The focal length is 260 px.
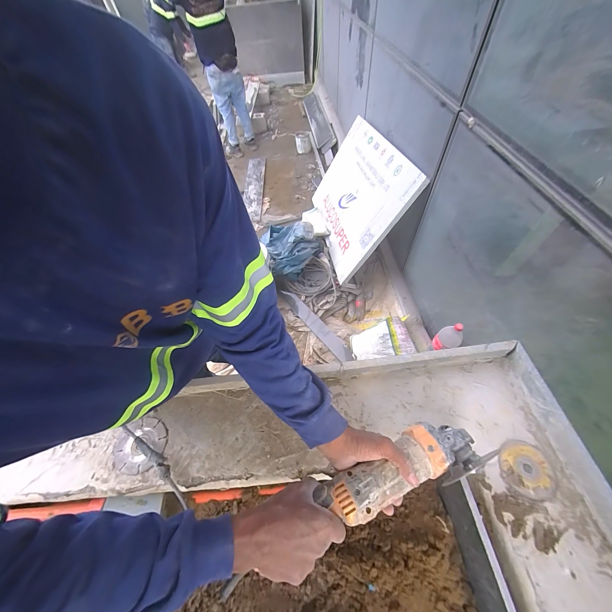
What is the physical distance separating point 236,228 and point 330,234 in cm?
157.9

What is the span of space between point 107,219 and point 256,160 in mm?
2690

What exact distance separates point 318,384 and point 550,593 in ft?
1.42

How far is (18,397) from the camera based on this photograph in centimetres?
19.7

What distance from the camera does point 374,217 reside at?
1.40 meters

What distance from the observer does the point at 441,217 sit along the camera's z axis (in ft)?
4.74

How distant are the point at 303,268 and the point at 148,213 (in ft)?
4.56

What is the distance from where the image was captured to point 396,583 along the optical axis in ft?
1.40

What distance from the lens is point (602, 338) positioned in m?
1.19

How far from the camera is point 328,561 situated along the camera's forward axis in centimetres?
45.0

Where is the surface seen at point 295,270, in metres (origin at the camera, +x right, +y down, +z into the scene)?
(-0.065, -0.214, 1.570)

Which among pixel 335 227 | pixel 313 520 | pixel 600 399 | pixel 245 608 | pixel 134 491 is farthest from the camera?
pixel 335 227

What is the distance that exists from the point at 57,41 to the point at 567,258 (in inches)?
81.98

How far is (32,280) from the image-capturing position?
15.7 cm

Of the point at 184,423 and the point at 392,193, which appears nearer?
the point at 184,423

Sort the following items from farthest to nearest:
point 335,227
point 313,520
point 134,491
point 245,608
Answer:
1. point 335,227
2. point 134,491
3. point 245,608
4. point 313,520

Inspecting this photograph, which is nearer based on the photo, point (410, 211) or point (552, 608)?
point (552, 608)

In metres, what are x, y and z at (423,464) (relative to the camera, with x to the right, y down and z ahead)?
(0.174, 0.235, 0.382)

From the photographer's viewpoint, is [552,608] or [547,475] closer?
[552,608]

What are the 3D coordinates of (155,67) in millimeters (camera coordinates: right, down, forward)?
(-91, -145, 156)

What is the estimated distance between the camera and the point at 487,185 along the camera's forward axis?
4.172 ft

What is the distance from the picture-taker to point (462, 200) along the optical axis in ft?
4.45

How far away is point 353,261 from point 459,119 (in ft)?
2.55
